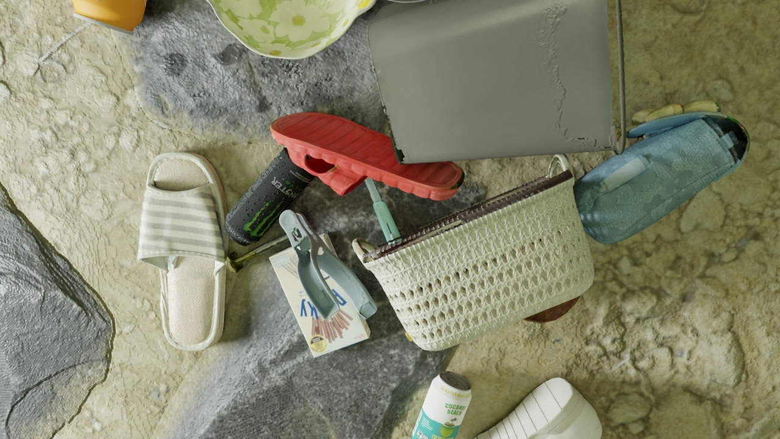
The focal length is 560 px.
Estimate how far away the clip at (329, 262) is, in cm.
69.1
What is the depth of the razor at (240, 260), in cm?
73.6
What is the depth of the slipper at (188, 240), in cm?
73.9
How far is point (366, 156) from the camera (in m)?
0.629
